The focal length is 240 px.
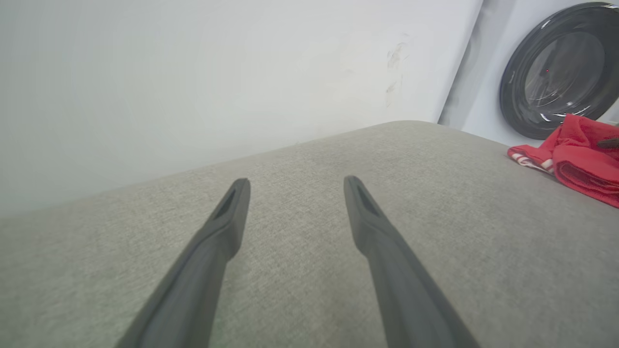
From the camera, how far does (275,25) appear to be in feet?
1.28

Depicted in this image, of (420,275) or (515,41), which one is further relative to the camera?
(515,41)

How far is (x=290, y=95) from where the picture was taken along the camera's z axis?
1.543 ft

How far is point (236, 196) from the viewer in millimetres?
87

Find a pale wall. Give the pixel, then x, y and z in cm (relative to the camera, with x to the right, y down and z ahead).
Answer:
(193, 72), at (-16.5, -13.5, 33.9)

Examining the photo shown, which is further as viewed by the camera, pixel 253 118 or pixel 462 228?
pixel 253 118

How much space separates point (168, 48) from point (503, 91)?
3.919 ft

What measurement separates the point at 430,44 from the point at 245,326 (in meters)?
0.91

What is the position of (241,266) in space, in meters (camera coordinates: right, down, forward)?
(-0.037, 0.055, 0.130)

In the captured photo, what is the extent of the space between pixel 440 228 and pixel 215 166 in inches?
8.32

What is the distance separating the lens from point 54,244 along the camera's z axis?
5.33 inches

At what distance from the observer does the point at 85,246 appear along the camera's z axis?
135mm

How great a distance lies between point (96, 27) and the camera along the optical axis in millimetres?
252

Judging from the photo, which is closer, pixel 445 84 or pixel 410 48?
pixel 410 48

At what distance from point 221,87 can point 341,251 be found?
329 millimetres

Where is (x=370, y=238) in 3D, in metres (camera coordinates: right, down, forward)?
(0.021, 0.024, 0.079)

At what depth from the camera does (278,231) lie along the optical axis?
15.6cm

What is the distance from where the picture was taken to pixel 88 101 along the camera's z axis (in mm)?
274

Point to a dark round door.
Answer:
[556,72]
